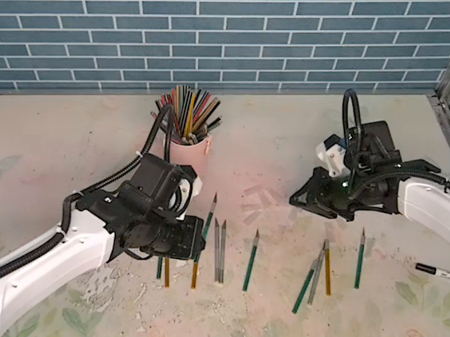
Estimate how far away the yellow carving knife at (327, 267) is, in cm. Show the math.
Edge pixels: (327, 240), (327, 294)
Real size: about 10.7 cm
Size in the image = 294 - 240 = 54 px
Focal length: about 490 px
Distance = focal length * real size / size in the image = 490 * 10.7 / 54 = 97.1 cm
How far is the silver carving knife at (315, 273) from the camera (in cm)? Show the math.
Edge pixels: (308, 302), (322, 244)
Real size: about 11.5 cm
Size in the image = sqrt((322 - 308)^2 + (302 - 244)^2) = 60 px
Distance = focal length * real size / size in the image = 490 * 11.5 / 60 = 93.9 cm
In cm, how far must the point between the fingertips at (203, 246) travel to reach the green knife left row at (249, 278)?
14.9
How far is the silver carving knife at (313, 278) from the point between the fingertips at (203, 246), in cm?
24.0
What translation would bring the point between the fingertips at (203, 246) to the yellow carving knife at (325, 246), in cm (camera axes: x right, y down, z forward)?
24.3, 3.0, 13.0
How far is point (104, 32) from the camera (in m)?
1.131
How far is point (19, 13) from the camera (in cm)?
109.3
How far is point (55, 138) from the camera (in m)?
1.141
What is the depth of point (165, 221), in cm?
72.2
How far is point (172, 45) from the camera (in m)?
1.163
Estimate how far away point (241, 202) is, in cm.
103.1
